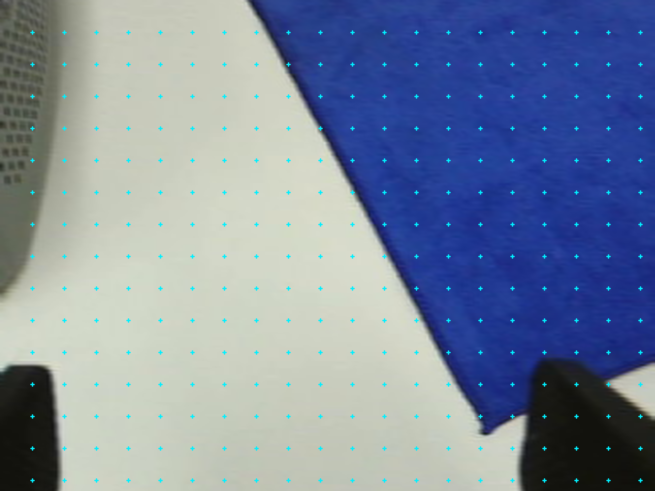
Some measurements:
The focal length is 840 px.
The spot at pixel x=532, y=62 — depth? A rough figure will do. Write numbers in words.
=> twenty-one inches
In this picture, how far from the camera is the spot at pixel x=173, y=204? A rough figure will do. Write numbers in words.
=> nineteen inches
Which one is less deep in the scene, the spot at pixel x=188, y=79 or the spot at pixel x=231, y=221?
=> the spot at pixel x=231, y=221
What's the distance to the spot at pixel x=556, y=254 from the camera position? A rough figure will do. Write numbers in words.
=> eighteen inches
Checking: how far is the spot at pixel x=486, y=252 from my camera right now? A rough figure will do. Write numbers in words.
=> eighteen inches
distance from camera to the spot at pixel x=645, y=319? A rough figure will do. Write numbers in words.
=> seventeen inches
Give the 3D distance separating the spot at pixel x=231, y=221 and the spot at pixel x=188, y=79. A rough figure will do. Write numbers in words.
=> five inches
